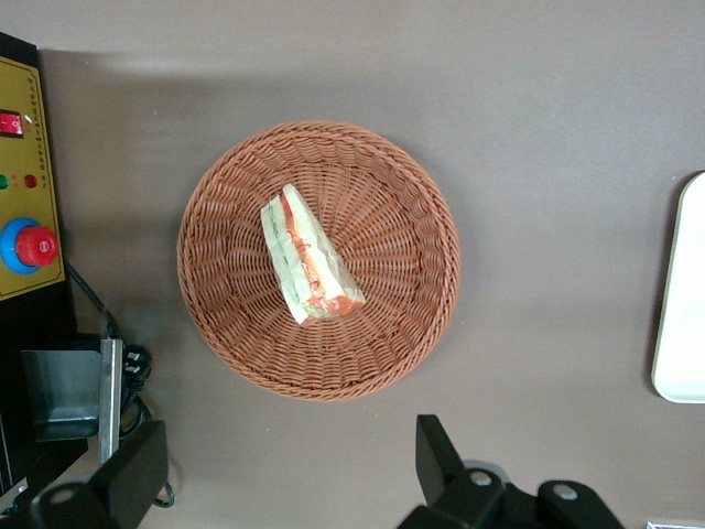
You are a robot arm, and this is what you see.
From the viewpoint of this photo, the basket is 41.8 cm away.
The sandwich sits 39.0 cm from the camera.
The true width of the basket is 29.1 cm.
